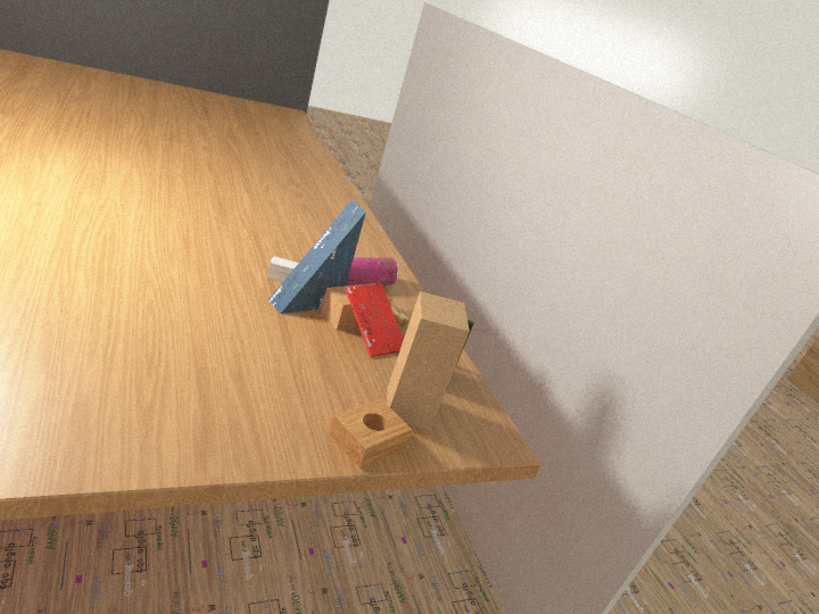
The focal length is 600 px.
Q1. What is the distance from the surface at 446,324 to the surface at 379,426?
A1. 16.2cm

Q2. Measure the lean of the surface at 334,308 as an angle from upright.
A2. 0°

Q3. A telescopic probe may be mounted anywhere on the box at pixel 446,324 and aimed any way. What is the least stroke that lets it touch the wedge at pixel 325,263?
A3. 21.2cm

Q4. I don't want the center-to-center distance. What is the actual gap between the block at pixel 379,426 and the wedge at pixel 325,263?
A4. 25.9cm

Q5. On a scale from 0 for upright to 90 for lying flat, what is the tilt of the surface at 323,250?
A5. 32°

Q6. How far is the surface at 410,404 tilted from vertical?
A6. 0°

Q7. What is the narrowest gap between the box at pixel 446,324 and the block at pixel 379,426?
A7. 1.0cm

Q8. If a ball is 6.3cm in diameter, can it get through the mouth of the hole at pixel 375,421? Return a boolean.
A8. false

